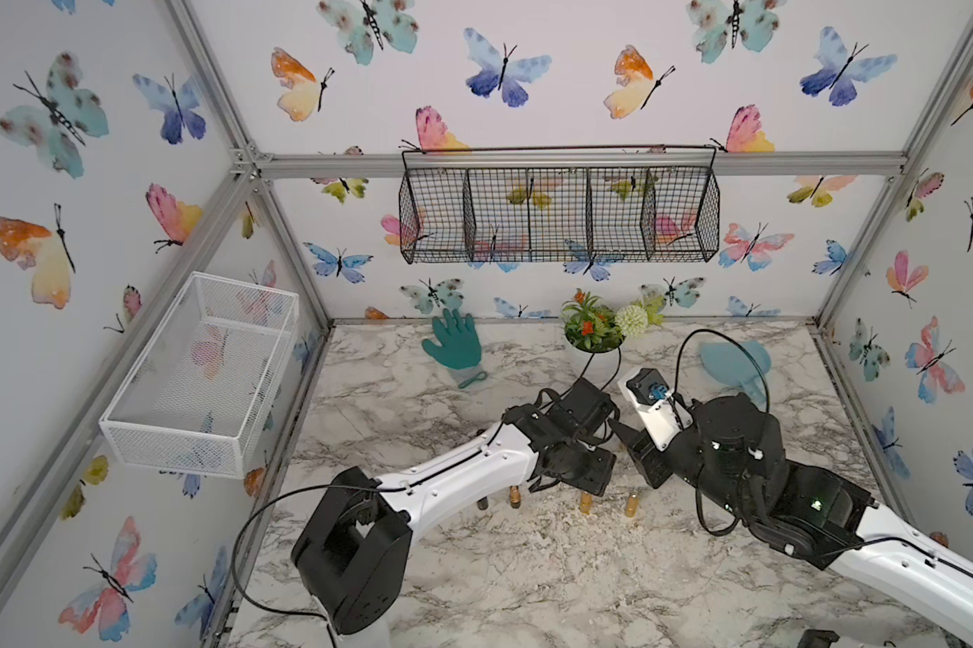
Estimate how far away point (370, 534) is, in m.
0.449
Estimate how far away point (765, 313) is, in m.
1.269
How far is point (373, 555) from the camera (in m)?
0.444
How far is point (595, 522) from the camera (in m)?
0.927
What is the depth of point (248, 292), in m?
0.777
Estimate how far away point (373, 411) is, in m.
1.074
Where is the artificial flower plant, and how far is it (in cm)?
(590, 324), 100.1 cm
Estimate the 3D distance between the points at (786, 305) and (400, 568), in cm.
108.9
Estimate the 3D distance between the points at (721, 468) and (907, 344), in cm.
71.6
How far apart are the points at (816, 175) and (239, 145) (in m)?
1.047
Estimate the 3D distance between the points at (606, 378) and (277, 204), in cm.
74.1
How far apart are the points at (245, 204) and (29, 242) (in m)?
0.422
